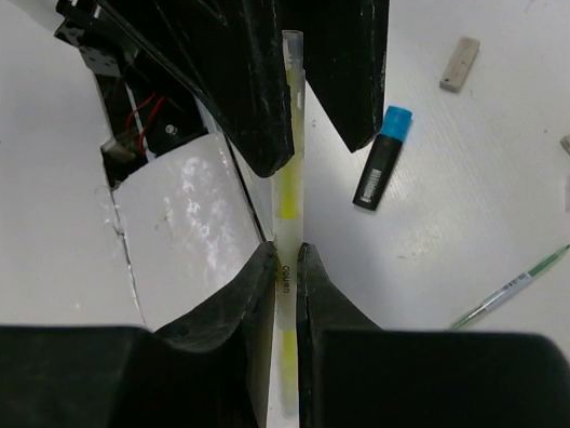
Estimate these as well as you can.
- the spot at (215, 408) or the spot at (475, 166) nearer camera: the spot at (215, 408)
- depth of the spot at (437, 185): 39.8 cm
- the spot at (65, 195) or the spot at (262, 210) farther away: the spot at (65, 195)
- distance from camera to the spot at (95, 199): 49.7 cm
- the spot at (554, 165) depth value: 37.3 cm
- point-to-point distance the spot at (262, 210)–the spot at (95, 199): 20.4 cm
